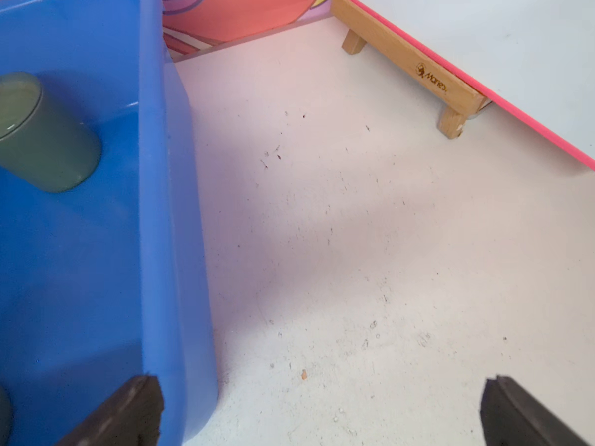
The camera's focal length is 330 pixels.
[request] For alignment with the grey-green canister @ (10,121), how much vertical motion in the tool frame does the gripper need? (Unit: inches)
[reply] 0.8 inches up
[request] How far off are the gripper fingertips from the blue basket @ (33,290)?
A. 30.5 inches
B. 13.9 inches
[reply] B
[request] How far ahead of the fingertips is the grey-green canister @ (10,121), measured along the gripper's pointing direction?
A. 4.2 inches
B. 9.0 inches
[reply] B
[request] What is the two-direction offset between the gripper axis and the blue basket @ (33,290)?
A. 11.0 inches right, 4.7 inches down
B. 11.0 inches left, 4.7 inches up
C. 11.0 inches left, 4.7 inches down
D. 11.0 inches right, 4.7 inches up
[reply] C
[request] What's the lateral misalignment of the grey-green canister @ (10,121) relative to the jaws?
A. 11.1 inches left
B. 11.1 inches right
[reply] A
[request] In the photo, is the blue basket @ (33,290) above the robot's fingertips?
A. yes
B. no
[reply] A
